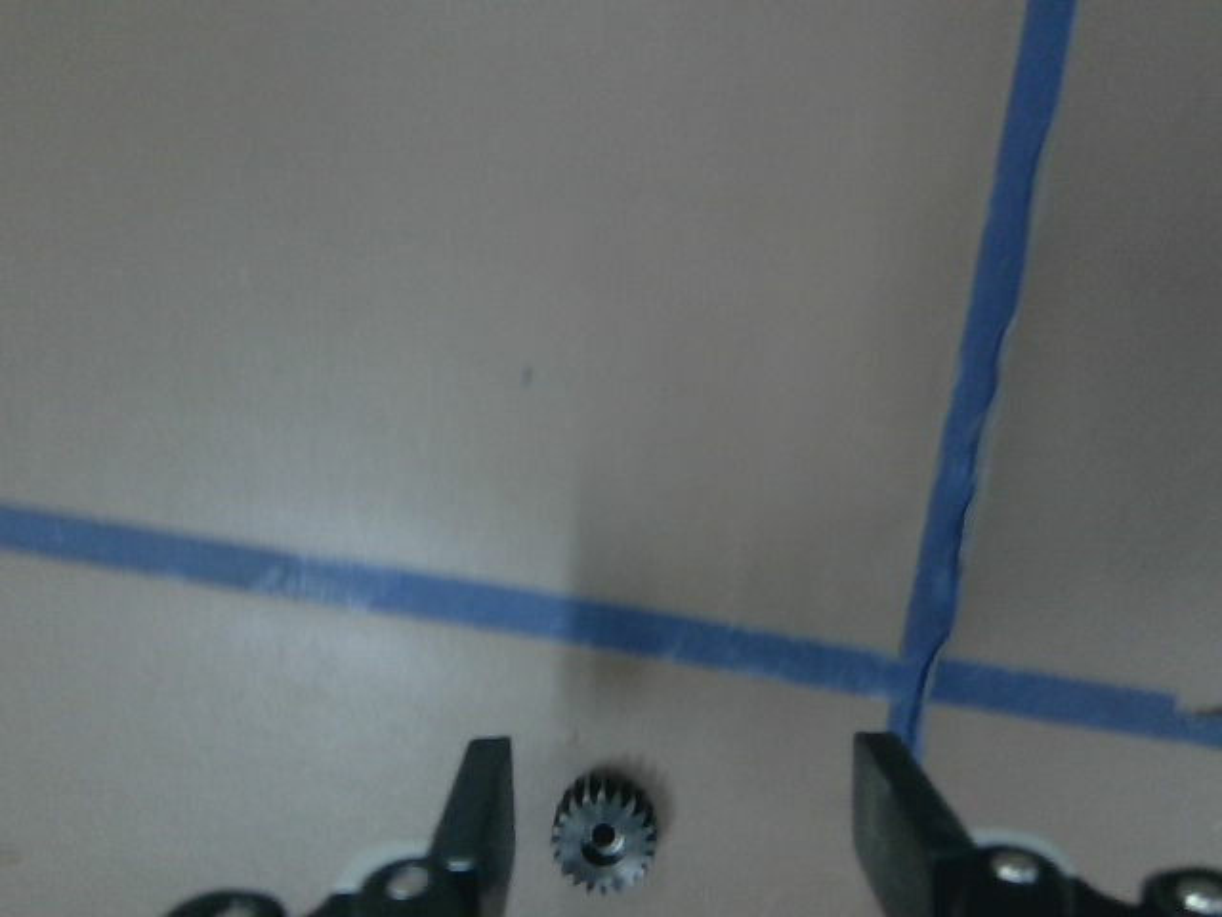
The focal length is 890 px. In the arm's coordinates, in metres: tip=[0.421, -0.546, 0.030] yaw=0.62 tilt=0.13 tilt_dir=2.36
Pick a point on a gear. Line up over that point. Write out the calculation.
Gear: at (604, 830)
Going straight down, the gripper lands at: (673, 730)
Error right in the picture ≈ -0.016 m
Error up in the picture ≈ -0.021 m
Picture right, in the arm's axes = (cos(yaw), sin(yaw)) = (cos(0.62), sin(0.62)) = (0.814, 0.581)
Picture up, in the arm's axes = (-sin(yaw), cos(yaw)) = (-0.581, 0.814)
Move = error right × picture right + error up × picture up = -0.016 × (0.814, 0.581) + (-0.021) × (-0.581, 0.814) = (-0.001, -0.026) m
Target = tip + move = (0.421, -0.546) + (-0.001, -0.026) = (0.420, -0.572) m
Distance to move = √((-0.001)² + (-0.026)²) = 0.026 m
Lined up before the move (within 0.02 m)? 0.026 ≥ 0.02, so no
